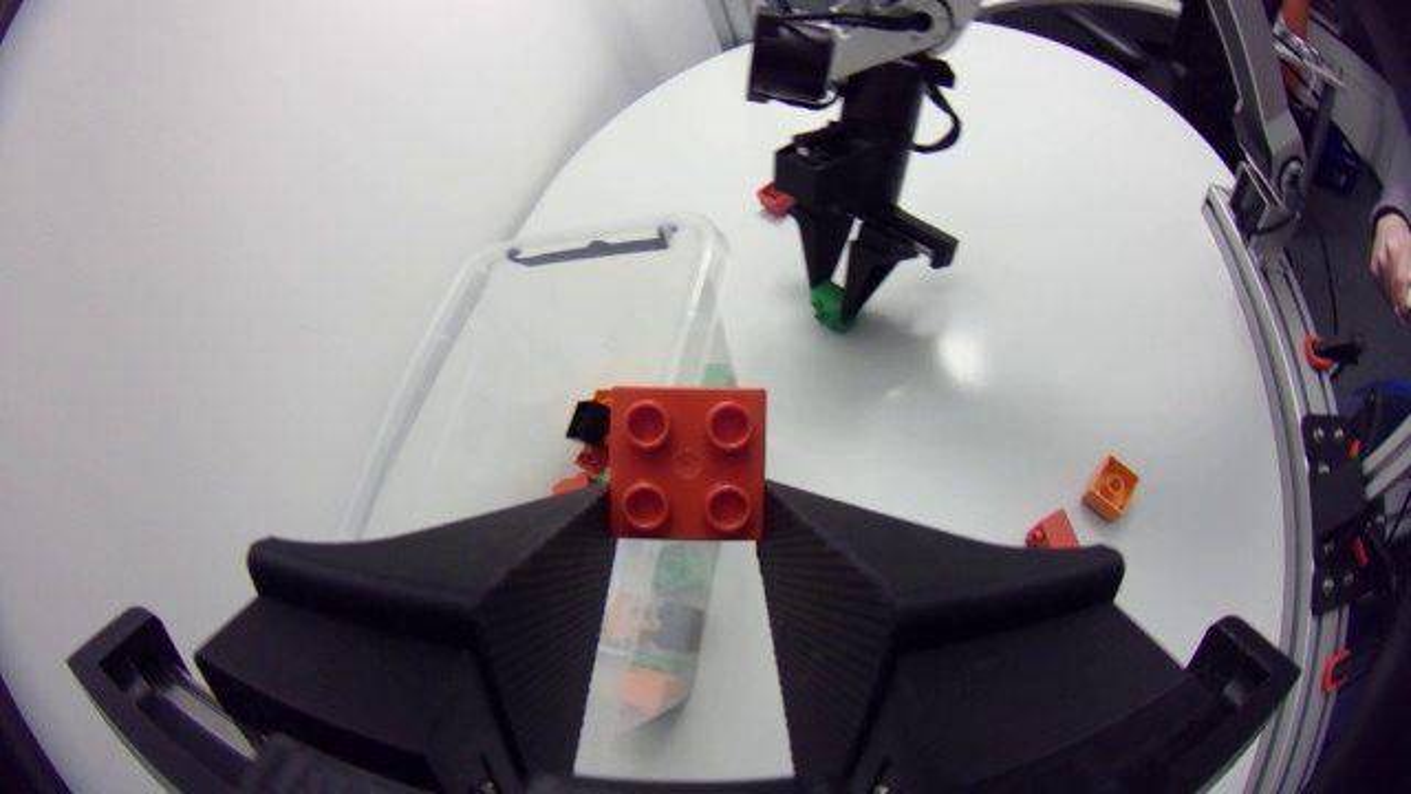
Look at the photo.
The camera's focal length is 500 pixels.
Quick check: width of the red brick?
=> Around 1.2 inches.
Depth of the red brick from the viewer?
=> Around 4.0 inches.
